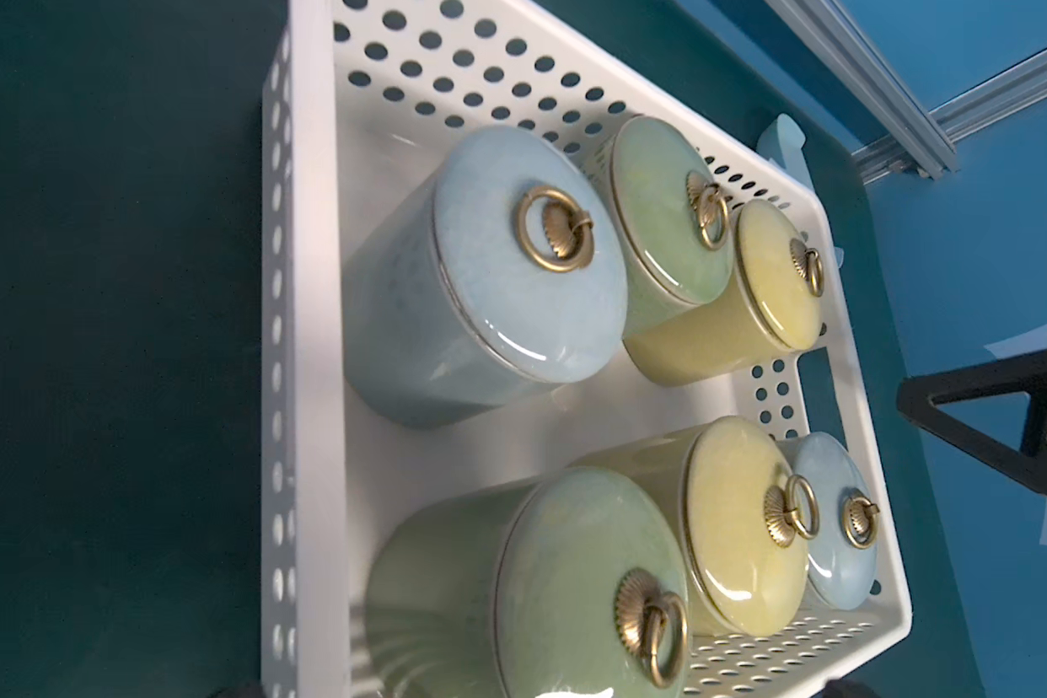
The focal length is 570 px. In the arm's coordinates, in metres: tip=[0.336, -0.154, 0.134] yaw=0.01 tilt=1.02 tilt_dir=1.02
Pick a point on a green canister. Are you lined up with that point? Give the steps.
Green canister: pixel (528, 611)
Where the gripper would land, going straight down: (299, 640)
Gap right in the picture ≈ 0.023 m
Gap up in the picture ≈ 0.010 m
Picture right, in the arm's axes = (cos(yaw), sin(yaw)) = (cos(0.01), sin(0.01)) = (1.000, 0.010)
Picture up, in the arm's axes = (-sin(yaw), cos(yaw)) = (-0.010, 1.000)
Move = gap right × picture right + gap up × picture up = 0.023 × (1.000, 0.010) + 0.010 × (-0.010, 1.000) = (0.023, 0.010) m
Goal = tip + move = (0.336, -0.154) + (0.023, 0.010) = (0.359, -0.144) m
Length of the move = √(0.023² + 0.010²) = 0.025 m
Lined up (within 0.02 m)? 0.025 ≥ 0.02, so no
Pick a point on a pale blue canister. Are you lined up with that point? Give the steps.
Pale blue canister: pixel (483, 284)
Where the gripper would land, going straight down: (299, 640)
Gap right in the picture ≈ 0.006 m
Gap up in the picture ≈ 0.085 m
Picture right, in the arm's axes = (cos(yaw), sin(yaw)) = (cos(0.01), sin(0.01)) = (1.000, 0.010)
Picture up, in the arm's axes = (-sin(yaw), cos(yaw)) = (-0.010, 1.000)
Move = gap right × picture right + gap up × picture up = 0.006 × (1.000, 0.010) + 0.085 × (-0.010, 1.000) = (0.005, 0.085) m
Goal = tip + move = (0.336, -0.154) + (0.005, 0.085) = (0.341, -0.069) m
Length of the move = √(0.005² + 0.085²) = 0.085 m
Lined up (within 0.02 m)? 0.085 ≥ 0.02, so no
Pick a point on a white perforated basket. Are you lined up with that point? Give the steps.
White perforated basket: pixel (426, 52)
Where the gripper would land, going straight down: (299, 640)
Gap right in the picture ≈ 0.004 m
Gap up in the picture ≈ 0.192 m
Picture right, in the arm's axes = (cos(yaw), sin(yaw)) = (cos(0.01), sin(0.01)) = (1.000, 0.010)
Picture up, in the arm's axes = (-sin(yaw), cos(yaw)) = (-0.010, 1.000)
Move = gap right × picture right + gap up × picture up = 0.004 × (1.000, 0.010) + 0.192 × (-0.010, 1.000) = (0.002, 0.192) m
Goal = tip + move = (0.336, -0.154) + (0.002, 0.192) = (0.338, 0.038) m
Length of the move = √(0.002² + 0.192²) = 0.192 m
Lined up (within 0.02 m)? 0.192 ≥ 0.02, so no
